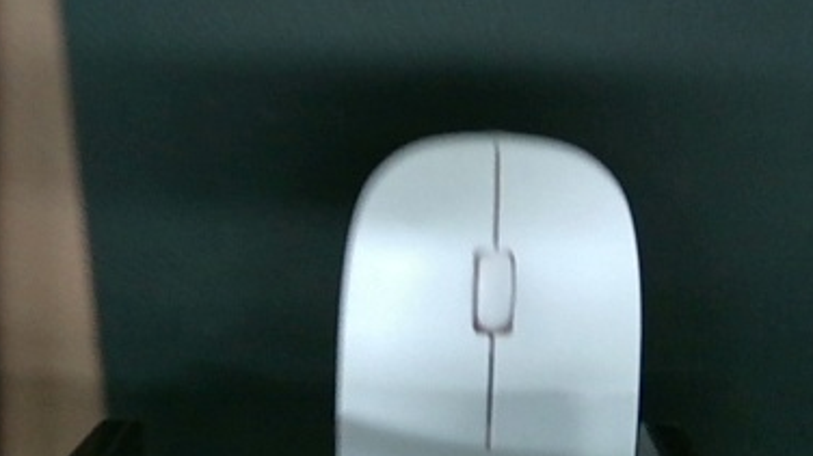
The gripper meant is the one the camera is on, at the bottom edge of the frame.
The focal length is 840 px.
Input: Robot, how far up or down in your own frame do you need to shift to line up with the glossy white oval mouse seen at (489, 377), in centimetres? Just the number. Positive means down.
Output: -1.1
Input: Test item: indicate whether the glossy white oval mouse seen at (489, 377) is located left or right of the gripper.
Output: right
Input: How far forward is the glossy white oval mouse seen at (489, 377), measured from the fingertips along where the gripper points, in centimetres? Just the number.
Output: 0.6
